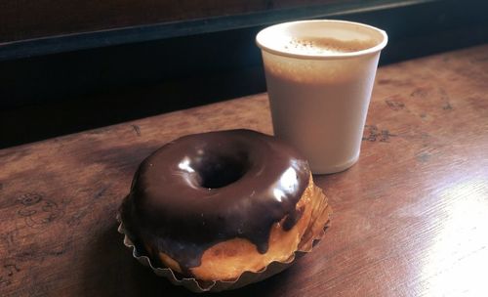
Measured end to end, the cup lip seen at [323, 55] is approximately 7.4 cm.
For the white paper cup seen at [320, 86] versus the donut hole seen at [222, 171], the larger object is the white paper cup.
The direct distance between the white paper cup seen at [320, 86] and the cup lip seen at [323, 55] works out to 1.9 cm.
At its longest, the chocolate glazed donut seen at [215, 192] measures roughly 9.2 cm.
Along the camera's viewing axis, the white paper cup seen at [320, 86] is 35.4 cm out.
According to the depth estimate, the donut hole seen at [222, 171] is 34.1 cm from the camera.
